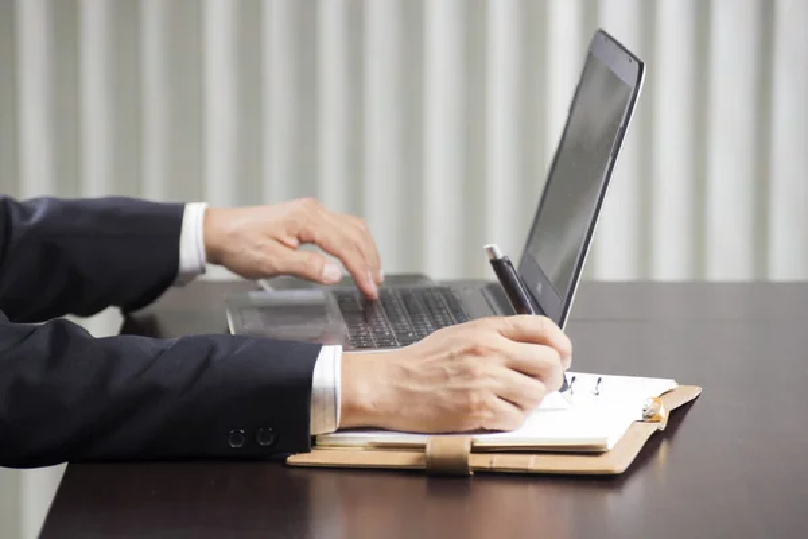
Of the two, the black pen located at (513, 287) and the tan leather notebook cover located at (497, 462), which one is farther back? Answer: the black pen
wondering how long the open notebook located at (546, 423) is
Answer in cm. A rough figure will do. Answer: 29cm
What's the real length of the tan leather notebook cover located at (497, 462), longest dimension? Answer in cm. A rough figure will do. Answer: 32cm
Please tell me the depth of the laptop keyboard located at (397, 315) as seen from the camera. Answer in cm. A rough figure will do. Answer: 210cm
